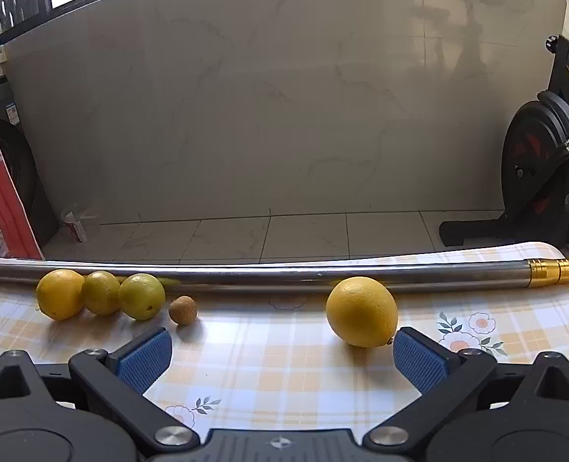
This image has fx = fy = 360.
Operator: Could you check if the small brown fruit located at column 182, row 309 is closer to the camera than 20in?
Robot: Yes
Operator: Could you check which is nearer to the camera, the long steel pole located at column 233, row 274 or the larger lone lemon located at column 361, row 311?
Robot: The larger lone lemon
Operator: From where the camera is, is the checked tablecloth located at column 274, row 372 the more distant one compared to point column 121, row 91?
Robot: No
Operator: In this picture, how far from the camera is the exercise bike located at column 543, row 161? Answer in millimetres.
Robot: 841mm
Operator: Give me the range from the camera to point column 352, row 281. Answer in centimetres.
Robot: 29cm
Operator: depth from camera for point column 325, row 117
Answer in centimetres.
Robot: 124cm
